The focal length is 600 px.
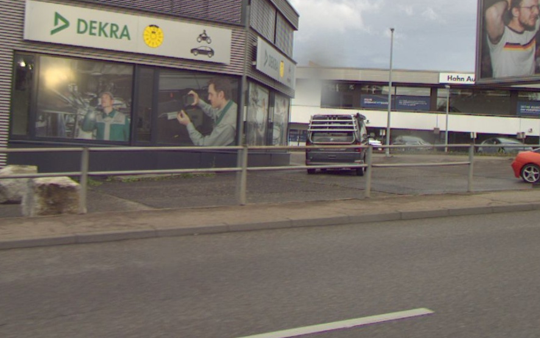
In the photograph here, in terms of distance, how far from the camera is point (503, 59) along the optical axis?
1737 cm

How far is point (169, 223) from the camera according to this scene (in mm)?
7429

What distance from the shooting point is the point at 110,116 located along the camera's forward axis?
1638cm

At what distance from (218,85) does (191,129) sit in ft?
5.18

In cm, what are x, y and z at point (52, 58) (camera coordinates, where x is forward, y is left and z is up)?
(1537, 584, 282)

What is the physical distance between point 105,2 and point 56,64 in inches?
84.7

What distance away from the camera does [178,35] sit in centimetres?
1699

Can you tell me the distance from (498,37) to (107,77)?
35.8ft

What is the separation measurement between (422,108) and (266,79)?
100ft

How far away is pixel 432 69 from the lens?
49.4m

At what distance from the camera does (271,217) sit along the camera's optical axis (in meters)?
8.24

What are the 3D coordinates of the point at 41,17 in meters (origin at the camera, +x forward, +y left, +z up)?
(14.82, 5.96, 3.77)

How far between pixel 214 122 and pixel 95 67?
4.02 m

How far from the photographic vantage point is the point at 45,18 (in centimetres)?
1488

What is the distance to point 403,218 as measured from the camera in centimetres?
927

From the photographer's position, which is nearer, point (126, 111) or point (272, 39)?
point (126, 111)

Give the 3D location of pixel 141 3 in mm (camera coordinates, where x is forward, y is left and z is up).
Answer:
(16557, 3687, 4544)

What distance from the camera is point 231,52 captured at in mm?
18129

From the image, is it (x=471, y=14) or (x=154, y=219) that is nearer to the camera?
(x=154, y=219)

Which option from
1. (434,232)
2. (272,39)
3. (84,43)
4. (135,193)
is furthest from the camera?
(272,39)

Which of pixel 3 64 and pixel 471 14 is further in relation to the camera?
pixel 471 14

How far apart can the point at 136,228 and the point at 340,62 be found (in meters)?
44.1

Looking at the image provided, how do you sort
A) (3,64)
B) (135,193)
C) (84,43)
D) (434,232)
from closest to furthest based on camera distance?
(434,232) < (135,193) < (3,64) < (84,43)
